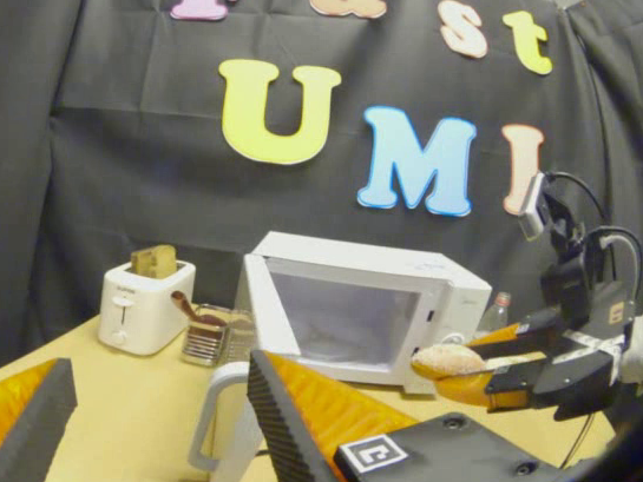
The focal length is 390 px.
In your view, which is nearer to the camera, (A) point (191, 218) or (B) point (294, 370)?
(B) point (294, 370)

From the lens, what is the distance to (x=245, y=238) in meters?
1.08

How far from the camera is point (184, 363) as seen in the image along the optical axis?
684 mm

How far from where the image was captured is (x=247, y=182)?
3.440 feet

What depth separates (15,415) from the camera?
0.07 metres

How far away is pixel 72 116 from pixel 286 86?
26.69 inches

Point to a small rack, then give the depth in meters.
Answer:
[212, 336], 0.701 meters

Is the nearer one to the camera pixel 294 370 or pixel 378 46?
pixel 294 370

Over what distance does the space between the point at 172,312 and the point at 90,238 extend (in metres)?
0.51

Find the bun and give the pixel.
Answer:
(448, 360)

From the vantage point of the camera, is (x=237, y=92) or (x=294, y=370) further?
(x=237, y=92)

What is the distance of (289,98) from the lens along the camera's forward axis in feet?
3.46

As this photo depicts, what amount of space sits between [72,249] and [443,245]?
1171mm

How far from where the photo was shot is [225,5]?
987mm

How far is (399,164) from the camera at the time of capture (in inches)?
43.42

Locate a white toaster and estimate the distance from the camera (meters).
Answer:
(145,304), 0.640 meters

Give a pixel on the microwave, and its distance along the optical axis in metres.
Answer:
(366,316), 0.822 metres

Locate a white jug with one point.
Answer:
(230, 428)

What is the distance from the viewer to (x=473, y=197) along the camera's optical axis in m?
1.14

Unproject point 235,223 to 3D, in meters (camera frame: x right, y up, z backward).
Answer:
(-0.247, 0.058, -1.064)

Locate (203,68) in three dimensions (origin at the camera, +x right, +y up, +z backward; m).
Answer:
(-0.319, 0.587, -0.982)

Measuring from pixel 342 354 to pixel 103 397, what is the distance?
47.3cm
